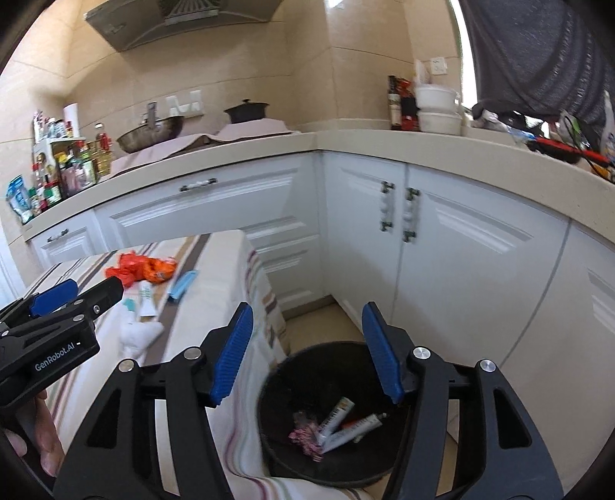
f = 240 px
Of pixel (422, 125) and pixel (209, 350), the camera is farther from pixel (422, 125).
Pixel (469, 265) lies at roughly 350 millimeters from the camera.
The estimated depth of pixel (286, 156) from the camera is 727 millimeters.
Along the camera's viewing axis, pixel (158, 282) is 321 millimeters out.
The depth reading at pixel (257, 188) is 740 millimeters.
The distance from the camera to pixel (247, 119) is 847 millimeters.
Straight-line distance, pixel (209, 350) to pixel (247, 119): 974 millimeters.
